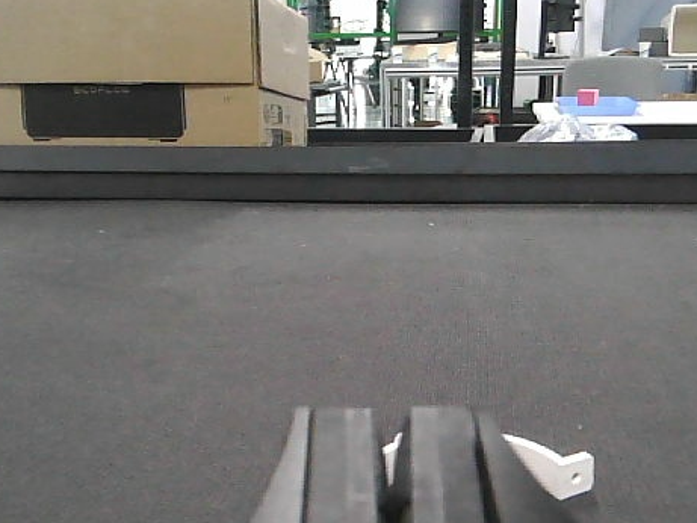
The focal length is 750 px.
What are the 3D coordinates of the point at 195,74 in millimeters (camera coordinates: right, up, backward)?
(-209, 257, -1043)

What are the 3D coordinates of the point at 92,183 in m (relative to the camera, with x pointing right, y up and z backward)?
(-0.364, 0.111, -1.095)

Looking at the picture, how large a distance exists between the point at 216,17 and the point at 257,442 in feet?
2.383

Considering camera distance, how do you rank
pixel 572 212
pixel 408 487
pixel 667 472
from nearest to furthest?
1. pixel 408 487
2. pixel 667 472
3. pixel 572 212

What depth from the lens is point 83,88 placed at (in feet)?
3.541

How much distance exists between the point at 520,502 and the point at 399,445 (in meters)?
0.021

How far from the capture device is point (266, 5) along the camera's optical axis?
3.451ft

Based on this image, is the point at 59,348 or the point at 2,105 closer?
the point at 59,348

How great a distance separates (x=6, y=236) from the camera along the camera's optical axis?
0.936 meters

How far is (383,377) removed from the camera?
529 mm

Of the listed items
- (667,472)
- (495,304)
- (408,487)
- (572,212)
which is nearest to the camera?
(408,487)

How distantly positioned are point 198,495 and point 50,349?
10.00 inches

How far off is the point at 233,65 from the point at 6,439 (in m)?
0.675

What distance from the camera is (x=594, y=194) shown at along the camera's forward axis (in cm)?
96.8

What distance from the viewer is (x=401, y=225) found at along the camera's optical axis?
0.911 meters

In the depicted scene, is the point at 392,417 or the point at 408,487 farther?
the point at 392,417

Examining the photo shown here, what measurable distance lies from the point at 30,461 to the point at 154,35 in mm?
735

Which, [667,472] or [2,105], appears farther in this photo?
[2,105]

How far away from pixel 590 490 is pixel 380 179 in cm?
67.4

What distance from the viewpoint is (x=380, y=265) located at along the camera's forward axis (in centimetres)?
76.8

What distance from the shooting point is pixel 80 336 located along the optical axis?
625 millimetres

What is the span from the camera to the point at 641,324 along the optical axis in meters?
0.593

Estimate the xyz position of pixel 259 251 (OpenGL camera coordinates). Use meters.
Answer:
(-0.098, 0.011, -0.831)
